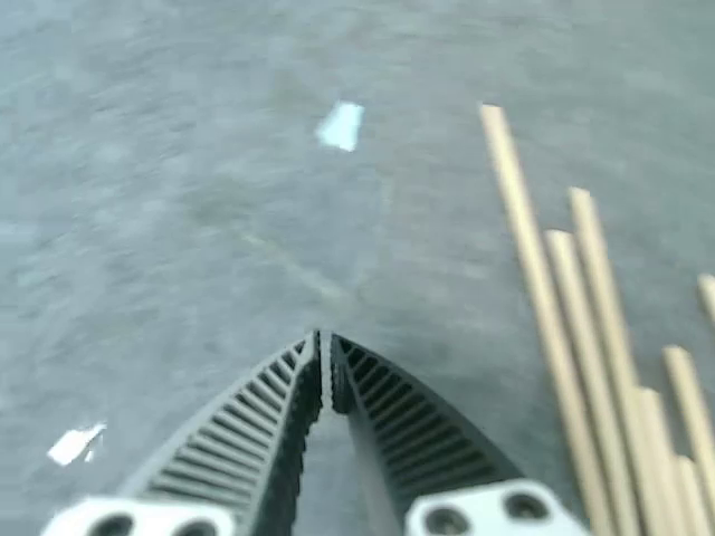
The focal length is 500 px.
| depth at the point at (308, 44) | 7.6 inches |
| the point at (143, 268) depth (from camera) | 6.6 inches |
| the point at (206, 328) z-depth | 6.4 inches |
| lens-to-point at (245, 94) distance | 7.4 inches |
